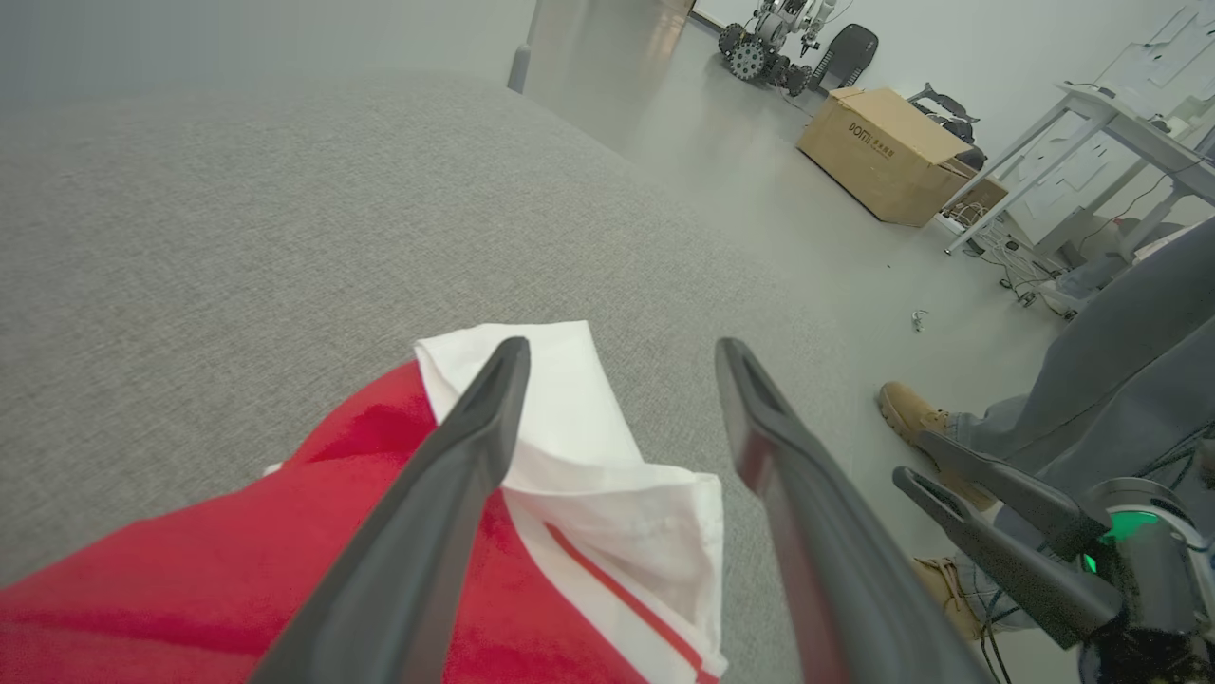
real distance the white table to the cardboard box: 1.02 meters
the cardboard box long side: 0.72 meters
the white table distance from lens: 1.83 meters
